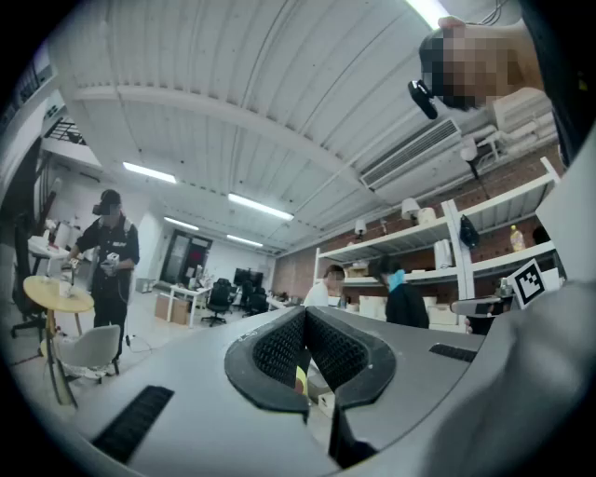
The surface at (288, 189) is how far from the camera? Reply in plain English.
=> From the lens, the surface at (288, 189) is about 2.49 m away.
Which of these two is further from the camera: the surface at (345, 119), the surface at (265, 175)? Reply in plain English.
=> Of the surface at (345, 119) and the surface at (265, 175), the more remote from the camera is the surface at (265, 175).
The surface at (396, 119): less than 0.85 m from camera? Yes or no?
=> no
Which object lies further away from the lens, the surface at (394, 138) or the surface at (340, 155)? Reply in plain English.
=> Between the surface at (394, 138) and the surface at (340, 155), the object deeper in the scene is the surface at (340, 155).
Where along the depth axis is the surface at (247, 167), counting from the camera? Reply in plain English.
=> The surface at (247, 167) sits 2.05 m from the camera.
